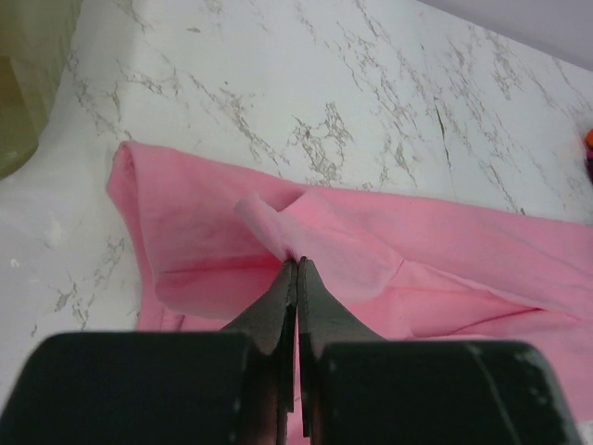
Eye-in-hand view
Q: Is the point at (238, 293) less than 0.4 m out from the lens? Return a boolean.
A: True
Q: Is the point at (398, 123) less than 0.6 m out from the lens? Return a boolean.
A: True
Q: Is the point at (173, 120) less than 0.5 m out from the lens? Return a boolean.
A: True
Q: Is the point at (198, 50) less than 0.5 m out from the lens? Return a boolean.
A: True
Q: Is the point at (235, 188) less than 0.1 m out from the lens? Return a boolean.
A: False
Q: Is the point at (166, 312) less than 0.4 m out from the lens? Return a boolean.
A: True
